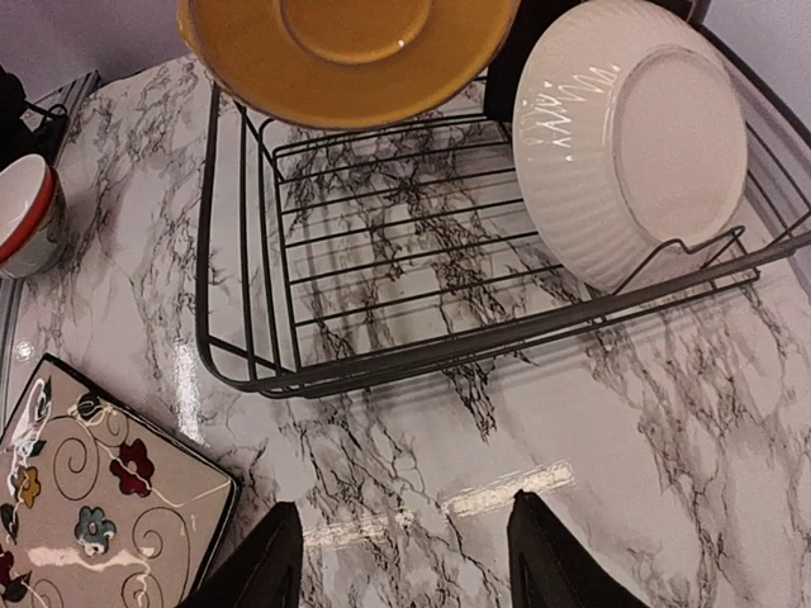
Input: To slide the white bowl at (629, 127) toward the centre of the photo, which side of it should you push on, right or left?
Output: right
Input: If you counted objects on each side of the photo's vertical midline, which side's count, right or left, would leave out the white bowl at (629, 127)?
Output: left
